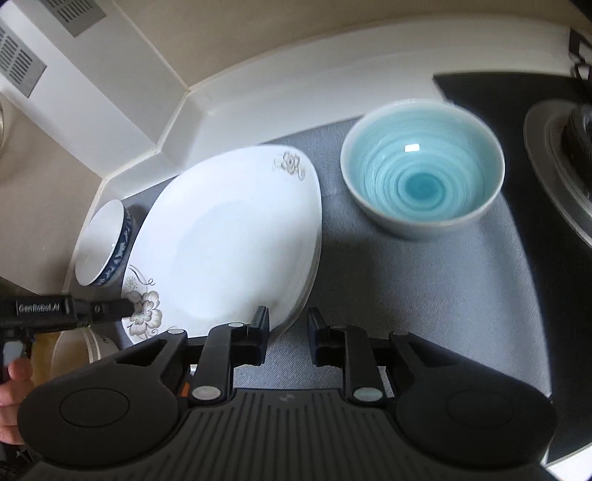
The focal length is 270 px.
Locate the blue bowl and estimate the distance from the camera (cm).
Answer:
(422,177), 21.0 cm

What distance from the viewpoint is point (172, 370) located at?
2.65 inches

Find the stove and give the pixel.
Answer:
(555, 155)

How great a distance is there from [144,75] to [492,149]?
430 mm

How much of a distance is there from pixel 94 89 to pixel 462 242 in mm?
420

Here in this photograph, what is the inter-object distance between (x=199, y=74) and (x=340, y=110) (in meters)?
0.254

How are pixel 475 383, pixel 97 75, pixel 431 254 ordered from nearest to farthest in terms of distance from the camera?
pixel 475 383, pixel 431 254, pixel 97 75

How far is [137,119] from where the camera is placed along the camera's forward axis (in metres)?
0.299

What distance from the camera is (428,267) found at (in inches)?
7.20

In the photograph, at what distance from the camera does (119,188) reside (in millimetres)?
390

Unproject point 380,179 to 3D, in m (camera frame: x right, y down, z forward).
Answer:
(0.075, -0.056, 0.217)

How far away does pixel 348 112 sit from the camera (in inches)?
11.33

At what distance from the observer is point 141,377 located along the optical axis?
5.6 centimetres

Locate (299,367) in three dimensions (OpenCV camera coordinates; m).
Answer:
(0.007, 0.090, 0.190)

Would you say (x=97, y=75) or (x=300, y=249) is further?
(x=97, y=75)

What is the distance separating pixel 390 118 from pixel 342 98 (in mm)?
131

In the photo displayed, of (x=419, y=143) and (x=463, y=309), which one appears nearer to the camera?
(x=463, y=309)

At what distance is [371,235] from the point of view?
0.212m

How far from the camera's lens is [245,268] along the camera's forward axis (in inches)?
9.21
